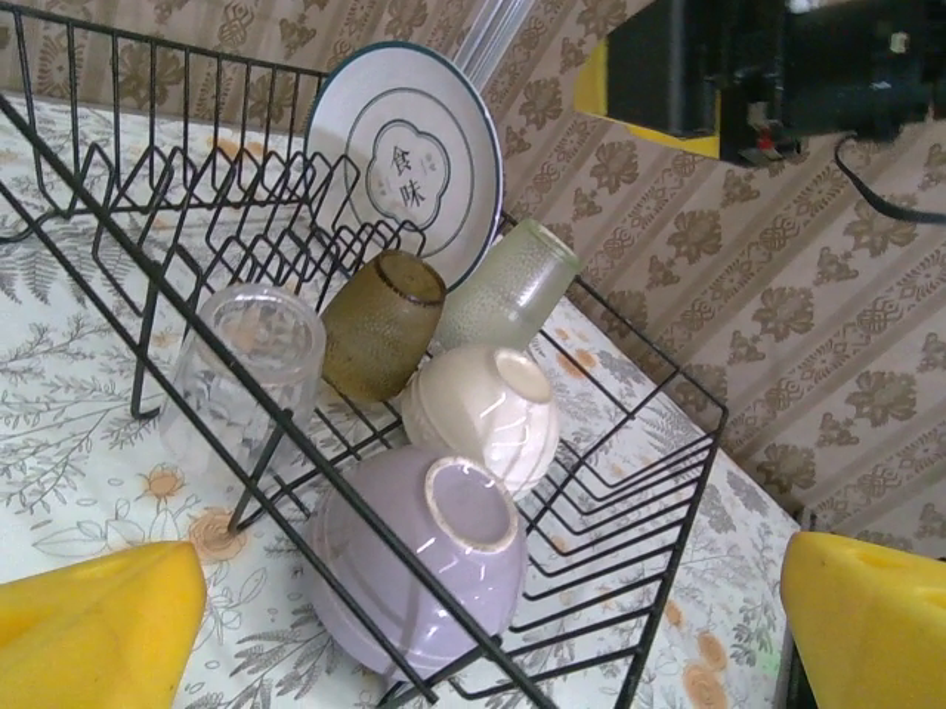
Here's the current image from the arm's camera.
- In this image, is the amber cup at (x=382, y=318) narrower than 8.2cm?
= yes
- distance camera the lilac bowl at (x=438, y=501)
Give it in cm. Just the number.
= 25.8
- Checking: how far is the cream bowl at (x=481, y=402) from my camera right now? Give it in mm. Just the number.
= 351
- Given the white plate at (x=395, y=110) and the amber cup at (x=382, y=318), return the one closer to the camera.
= amber cup
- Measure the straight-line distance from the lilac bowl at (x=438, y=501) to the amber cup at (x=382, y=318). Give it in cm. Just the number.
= 12.5
